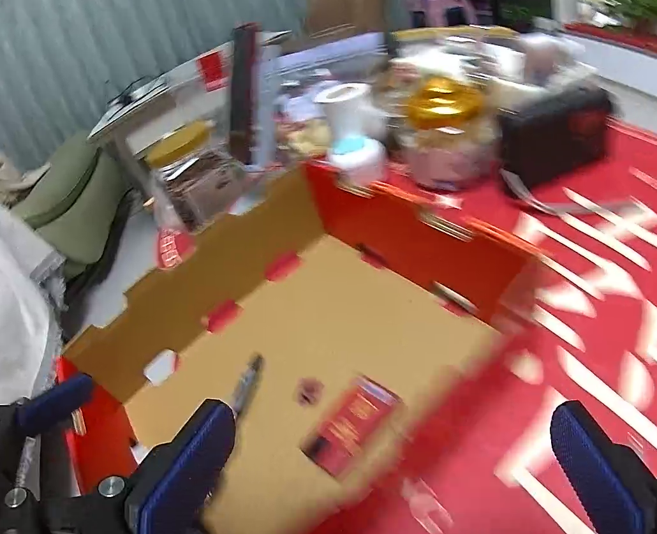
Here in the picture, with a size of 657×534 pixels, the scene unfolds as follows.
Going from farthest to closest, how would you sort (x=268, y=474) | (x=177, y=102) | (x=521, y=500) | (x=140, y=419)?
(x=177, y=102) → (x=140, y=419) → (x=268, y=474) → (x=521, y=500)

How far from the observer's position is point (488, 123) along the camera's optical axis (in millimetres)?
361

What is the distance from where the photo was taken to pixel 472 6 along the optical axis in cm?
186.0

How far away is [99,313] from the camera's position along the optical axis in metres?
1.305

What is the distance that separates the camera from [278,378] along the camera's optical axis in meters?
0.299

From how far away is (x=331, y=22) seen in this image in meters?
1.535

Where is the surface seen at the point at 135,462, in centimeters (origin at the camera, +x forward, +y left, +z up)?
(26.7, 16.6, -15.4)

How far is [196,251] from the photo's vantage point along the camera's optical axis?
33.3 centimetres

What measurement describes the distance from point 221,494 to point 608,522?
253mm

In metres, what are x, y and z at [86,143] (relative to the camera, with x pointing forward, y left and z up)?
(1.655, 1.249, 0.630)

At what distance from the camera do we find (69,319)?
134.8 centimetres

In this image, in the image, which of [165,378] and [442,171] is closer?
[165,378]

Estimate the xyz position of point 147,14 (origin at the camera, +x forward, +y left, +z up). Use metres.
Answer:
(1.611, 1.017, 1.327)

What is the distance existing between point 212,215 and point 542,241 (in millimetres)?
449

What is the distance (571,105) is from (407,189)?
0.205 meters

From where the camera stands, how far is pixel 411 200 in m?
0.263

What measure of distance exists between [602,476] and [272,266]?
34.6cm

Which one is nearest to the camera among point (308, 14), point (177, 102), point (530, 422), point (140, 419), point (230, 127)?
point (530, 422)

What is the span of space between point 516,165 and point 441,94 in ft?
0.344

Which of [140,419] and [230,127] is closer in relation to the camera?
[140,419]

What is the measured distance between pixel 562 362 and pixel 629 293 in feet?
0.299

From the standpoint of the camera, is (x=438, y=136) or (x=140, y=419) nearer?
(x=140, y=419)

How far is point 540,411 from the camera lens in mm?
212
